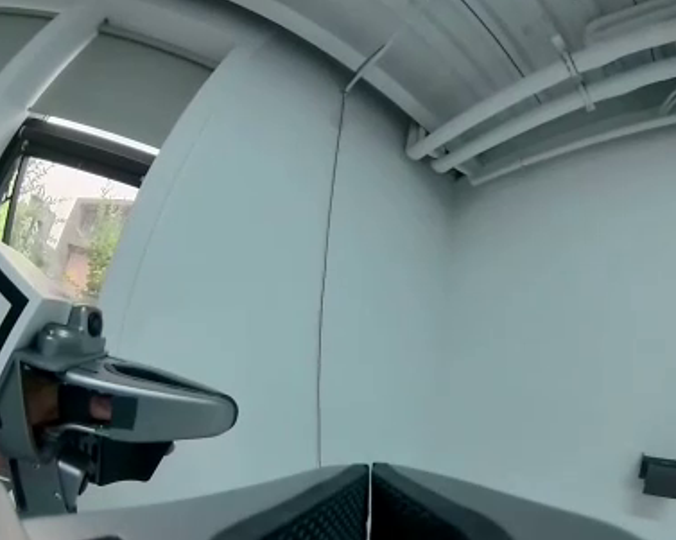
whether the spot at pixel [416, 113] is farther from the viewer than the spot at pixel [603, 182]
Return a boolean. True
I'd like the distance from the camera to the spot at pixel [519, 151]. Tell me briefly. About 1.56 metres.
Find the distance between the spot at pixel [373, 370] and the camera. Tell me briefly. Approximately 1.22 metres.
At what distance from the camera does the spot at pixel [547, 397] appear? Answer in a sentence. It's 0.88 metres away.
Guess how far the spot at pixel [341, 278] is from the lens. Tell me briefly. Roughly 1.25 metres.
how far away is the spot at pixel [373, 370] from the spot at pixel [341, 278]
Tell me briefly. Roughly 0.46 metres in a straight line.
